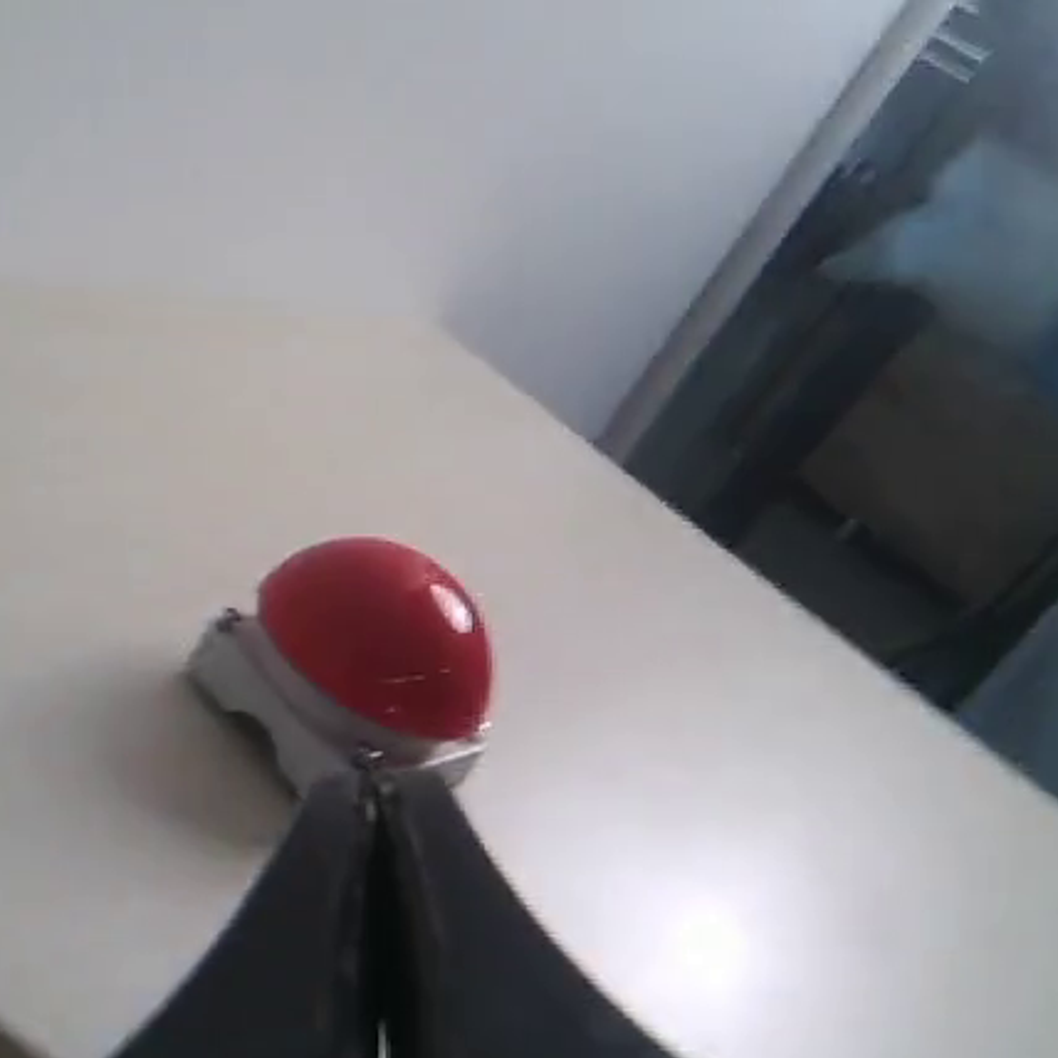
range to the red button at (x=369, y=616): 396 mm
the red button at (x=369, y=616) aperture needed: 84 mm
